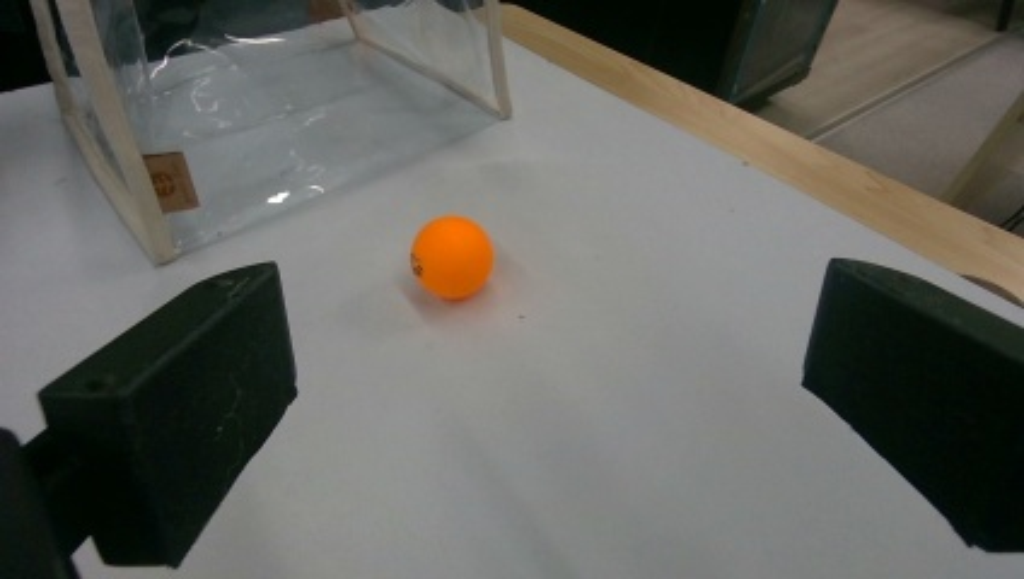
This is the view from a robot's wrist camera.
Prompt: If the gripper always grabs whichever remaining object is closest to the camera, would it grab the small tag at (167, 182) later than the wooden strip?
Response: no

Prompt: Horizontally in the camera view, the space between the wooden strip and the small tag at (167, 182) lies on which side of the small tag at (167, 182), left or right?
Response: right

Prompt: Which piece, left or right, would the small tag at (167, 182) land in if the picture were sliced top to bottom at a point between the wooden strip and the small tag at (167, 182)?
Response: left

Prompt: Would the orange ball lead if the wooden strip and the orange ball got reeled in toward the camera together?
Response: yes

